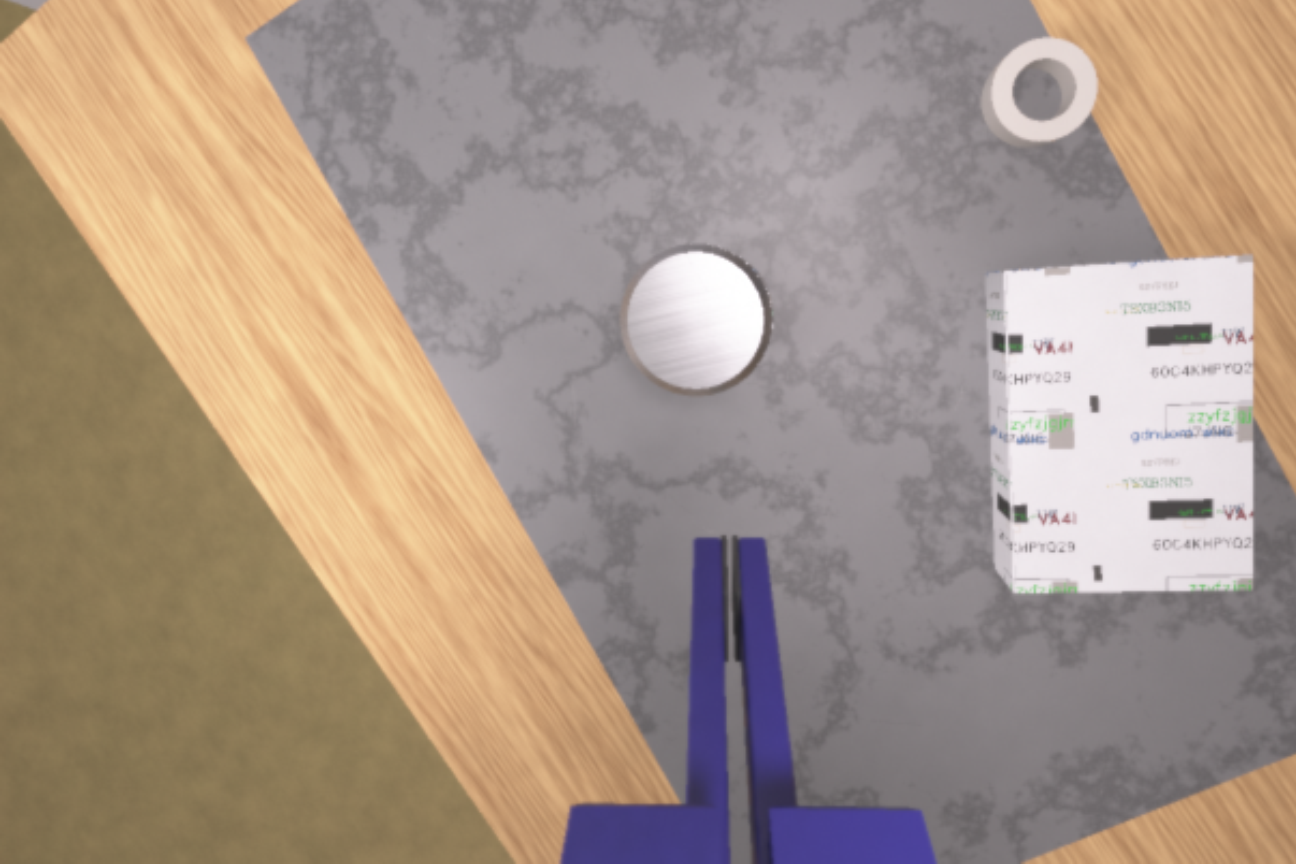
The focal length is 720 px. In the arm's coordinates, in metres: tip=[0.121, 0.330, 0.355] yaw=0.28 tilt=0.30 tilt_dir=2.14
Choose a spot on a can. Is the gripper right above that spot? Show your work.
Can: at (697, 319)
Where the gripper would land: (760, 361)
Error right in the picture ≈ -0.024 m
Error up in the picture ≈ 0.032 m
Picture right, in the arm's axes = (cos(yaw), sin(yaw)) = (cos(0.28), sin(0.28)) = (0.961, 0.276)
Picture up, in the arm's axes = (-sin(yaw), cos(yaw)) = (-0.276, 0.961)
Move = error right × picture right + error up × picture up = -0.024 × (0.961, 0.276) + 0.032 × (-0.276, 0.961) = (-0.032, 0.024) m
Target = tip + move = (0.121, 0.330) + (-0.032, 0.024) = (0.089, 0.354) m
Distance to move = √((-0.032)² + 0.024²) = 0.040 m
Lined up (within 0.02 m)? 0.040 ≥ 0.02, so no
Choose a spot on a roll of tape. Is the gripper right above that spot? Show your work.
Roll of tape: at (1069, 80)
Where the gripper would land: (760, 361)
Error right in the picture ≈ 0.163 m
Error up in the picture ≈ 0.152 m
Picture right, in the arm's axes = (cos(yaw), sin(yaw)) = (cos(0.28), sin(0.28)) = (0.961, 0.276)
Picture up, in the arm's axes = (-sin(yaw), cos(yaw)) = (-0.276, 0.961)
Move = error right × picture right + error up × picture up = 0.163 × (0.961, 0.276) + 0.152 × (-0.276, 0.961) = (0.115, 0.191) m
Target = tip + move = (0.121, 0.330) + (0.115, 0.191) = (0.236, 0.521) m
Distance to move = √(0.115² + 0.191²) = 0.223 m
Lined up (within 0.02 m)? 0.223 ≥ 0.02, so no
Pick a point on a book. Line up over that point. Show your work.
Book: at (1122, 426)
Where the gripper would land: (760, 361)
Error right in the picture ≈ 0.189 m
Error up in the picture ≈ -0.029 m
Picture right, in the arm's axes = (cos(yaw), sin(yaw)) = (cos(0.28), sin(0.28)) = (0.961, 0.276)
Picture up, in the arm's axes = (-sin(yaw), cos(yaw)) = (-0.276, 0.961)
Move = error right × picture right + error up × picture up = 0.189 × (0.961, 0.276) + (-0.029) × (-0.276, 0.961) = (0.190, 0.024) m
Target = tip + move = (0.121, 0.330) + (0.190, 0.024) = (0.311, 0.354) m
Distance to move = √(0.190² + 0.024²) = 0.192 m
Lined up already (within 0.02 m)? 0.192 ≥ 0.02, so no
